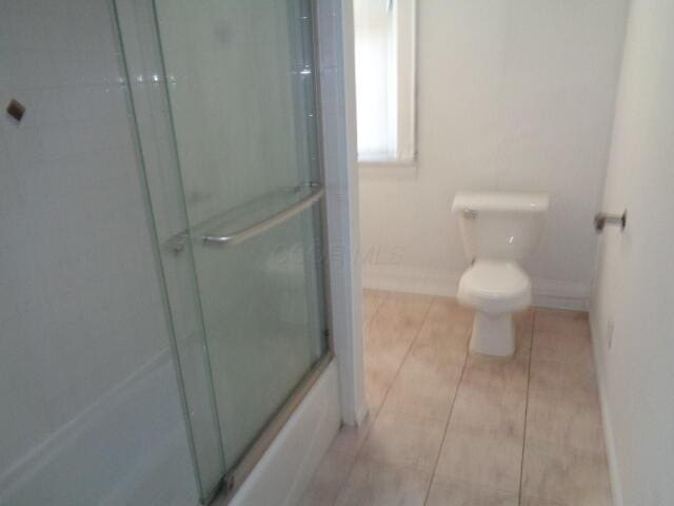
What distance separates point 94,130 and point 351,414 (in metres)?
1.35

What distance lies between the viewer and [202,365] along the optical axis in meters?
1.17

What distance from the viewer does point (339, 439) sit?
183 cm

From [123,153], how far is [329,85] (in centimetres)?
69

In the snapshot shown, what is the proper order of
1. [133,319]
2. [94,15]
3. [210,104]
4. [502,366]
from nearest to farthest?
[210,104] → [94,15] → [133,319] → [502,366]

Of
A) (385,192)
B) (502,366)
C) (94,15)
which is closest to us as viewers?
(94,15)

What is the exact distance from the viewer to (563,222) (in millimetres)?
2588

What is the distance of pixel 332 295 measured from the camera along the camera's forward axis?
173cm

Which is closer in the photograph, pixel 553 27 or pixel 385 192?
pixel 553 27

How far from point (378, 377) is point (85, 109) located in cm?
158

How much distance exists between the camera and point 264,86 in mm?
1357

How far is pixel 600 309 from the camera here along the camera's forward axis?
87.4 inches

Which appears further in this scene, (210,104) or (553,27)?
(553,27)

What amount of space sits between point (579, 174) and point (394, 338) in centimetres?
129

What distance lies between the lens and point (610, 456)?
1615mm

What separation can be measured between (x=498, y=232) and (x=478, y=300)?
439 mm

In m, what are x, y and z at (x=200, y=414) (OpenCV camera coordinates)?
(-0.33, 0.39, 1.16)

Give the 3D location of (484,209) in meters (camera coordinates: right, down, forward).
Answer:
(0.74, -0.22, 2.37)

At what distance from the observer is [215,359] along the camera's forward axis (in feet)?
4.05

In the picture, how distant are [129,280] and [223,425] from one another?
64cm

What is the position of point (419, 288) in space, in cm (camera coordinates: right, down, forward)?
(53, 22, 303)

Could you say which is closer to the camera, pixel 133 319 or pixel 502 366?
pixel 133 319

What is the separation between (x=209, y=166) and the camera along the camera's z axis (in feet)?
3.84
